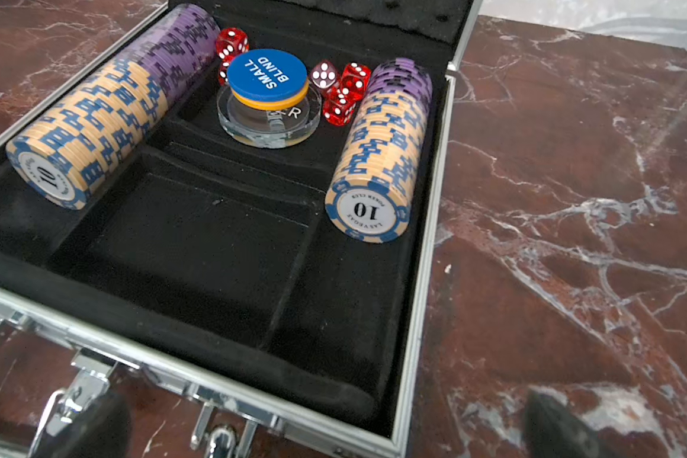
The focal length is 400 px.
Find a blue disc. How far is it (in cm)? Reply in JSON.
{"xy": [265, 73], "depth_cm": 24.5}
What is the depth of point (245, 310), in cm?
17.4
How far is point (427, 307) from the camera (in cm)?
19.0
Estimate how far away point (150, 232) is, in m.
0.193
